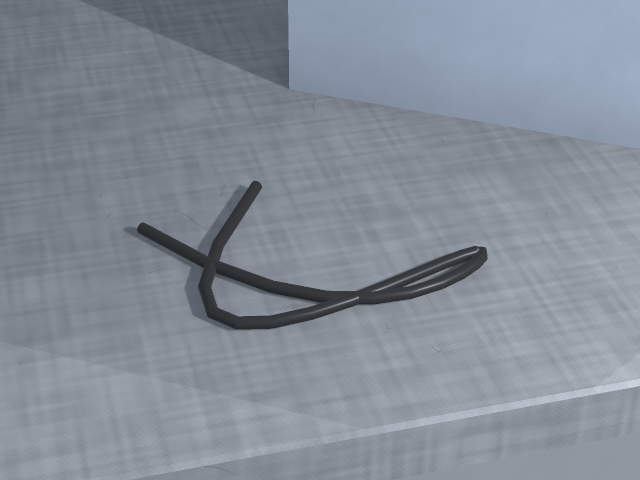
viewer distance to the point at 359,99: 72 cm
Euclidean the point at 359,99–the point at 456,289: 18 cm
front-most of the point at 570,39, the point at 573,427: the point at 573,427
